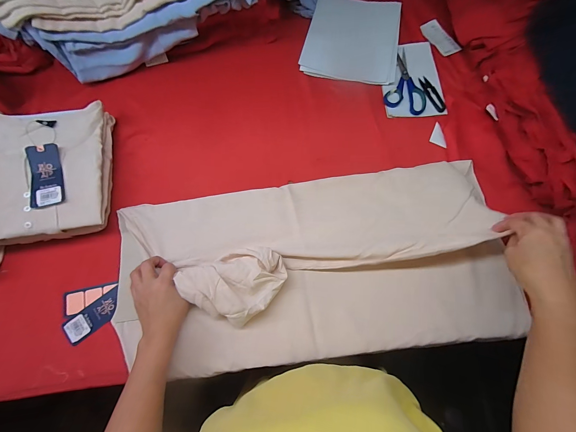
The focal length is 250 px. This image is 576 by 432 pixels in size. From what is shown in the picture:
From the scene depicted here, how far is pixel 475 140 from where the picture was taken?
1.727 feet

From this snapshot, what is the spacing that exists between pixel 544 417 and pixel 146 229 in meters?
0.613

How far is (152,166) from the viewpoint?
1.762ft

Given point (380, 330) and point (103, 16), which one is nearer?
point (380, 330)

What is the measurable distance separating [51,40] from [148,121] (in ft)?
0.681

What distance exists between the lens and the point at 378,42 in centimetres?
58.0

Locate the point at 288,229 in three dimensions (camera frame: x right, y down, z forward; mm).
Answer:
(2, 24, 462)

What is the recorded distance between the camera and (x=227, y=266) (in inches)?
15.86

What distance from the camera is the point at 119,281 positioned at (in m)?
0.442

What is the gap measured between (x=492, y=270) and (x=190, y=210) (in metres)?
0.554

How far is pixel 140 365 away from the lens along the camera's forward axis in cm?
36.0

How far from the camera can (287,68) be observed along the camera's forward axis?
59.0 cm

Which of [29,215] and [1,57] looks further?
[1,57]

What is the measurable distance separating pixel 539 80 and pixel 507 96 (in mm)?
49

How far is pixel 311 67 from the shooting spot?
1.891 feet

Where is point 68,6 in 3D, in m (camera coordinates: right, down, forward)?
(-0.392, -0.374, 0.449)

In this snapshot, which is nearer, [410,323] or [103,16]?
[410,323]

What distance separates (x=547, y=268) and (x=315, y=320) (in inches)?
12.46

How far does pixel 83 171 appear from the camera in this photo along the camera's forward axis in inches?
17.94

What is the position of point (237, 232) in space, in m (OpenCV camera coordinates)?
(-0.093, 0.031, 0.464)

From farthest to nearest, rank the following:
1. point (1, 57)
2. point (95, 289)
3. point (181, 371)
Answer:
point (1, 57) > point (95, 289) > point (181, 371)

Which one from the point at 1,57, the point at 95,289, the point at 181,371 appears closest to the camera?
the point at 181,371

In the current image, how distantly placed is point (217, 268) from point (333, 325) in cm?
21.3
